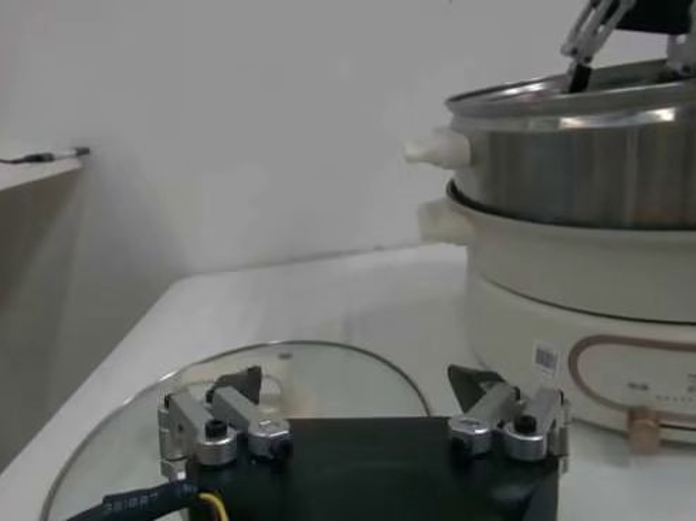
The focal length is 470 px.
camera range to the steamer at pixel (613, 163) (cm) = 25
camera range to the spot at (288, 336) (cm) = 51
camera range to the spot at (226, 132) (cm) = 67
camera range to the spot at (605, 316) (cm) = 29
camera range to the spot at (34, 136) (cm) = 67
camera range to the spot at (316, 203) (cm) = 70
